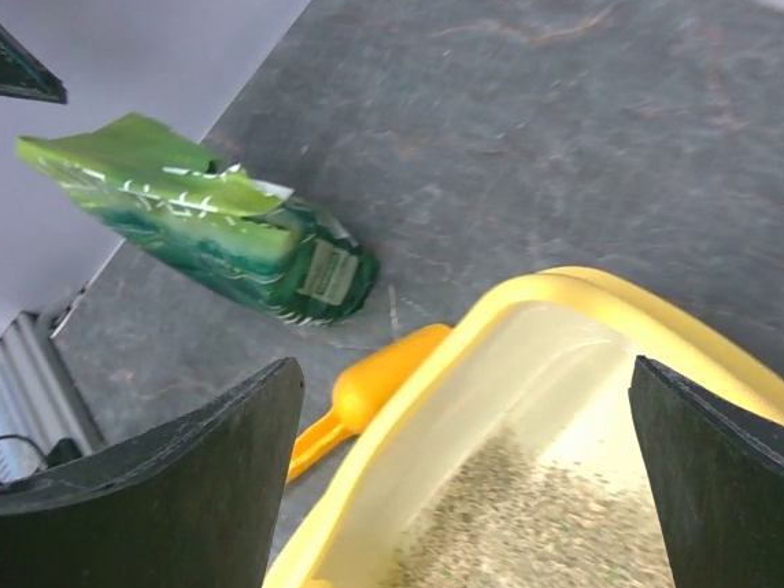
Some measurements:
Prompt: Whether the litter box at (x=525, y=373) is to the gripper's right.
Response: Yes.

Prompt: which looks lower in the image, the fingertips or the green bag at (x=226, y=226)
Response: The fingertips.

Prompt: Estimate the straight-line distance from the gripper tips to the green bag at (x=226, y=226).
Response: 313 mm.

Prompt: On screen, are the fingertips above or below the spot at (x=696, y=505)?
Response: Above.

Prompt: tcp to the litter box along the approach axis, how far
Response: 166 mm.

